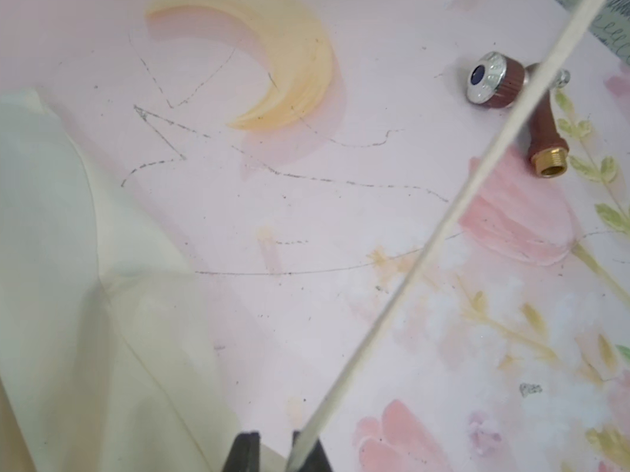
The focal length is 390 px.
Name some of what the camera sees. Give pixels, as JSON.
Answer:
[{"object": "thin drawstring cord", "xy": [451, 204]}, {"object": "small brown tap fitting", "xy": [513, 102]}]

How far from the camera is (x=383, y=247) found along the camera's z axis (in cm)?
28.2

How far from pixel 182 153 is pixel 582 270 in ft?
1.027

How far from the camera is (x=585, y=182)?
367 millimetres

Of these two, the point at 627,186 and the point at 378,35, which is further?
the point at 627,186

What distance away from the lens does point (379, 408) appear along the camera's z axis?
242mm

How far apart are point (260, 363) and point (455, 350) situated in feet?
0.427

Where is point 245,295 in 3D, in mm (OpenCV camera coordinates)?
(-44, 34, 240)

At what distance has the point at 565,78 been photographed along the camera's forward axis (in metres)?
0.389

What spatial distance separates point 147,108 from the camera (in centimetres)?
26.3

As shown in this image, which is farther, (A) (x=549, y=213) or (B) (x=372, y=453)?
(A) (x=549, y=213)

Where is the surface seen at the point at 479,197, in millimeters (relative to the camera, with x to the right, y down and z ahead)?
(126, -29, 324)

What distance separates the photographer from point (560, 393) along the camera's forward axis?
0.284 metres

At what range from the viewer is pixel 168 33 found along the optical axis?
0.955 feet

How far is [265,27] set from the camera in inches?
12.66

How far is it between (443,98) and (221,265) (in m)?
0.239

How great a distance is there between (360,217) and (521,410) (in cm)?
15.5

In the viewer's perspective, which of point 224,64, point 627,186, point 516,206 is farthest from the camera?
point 627,186
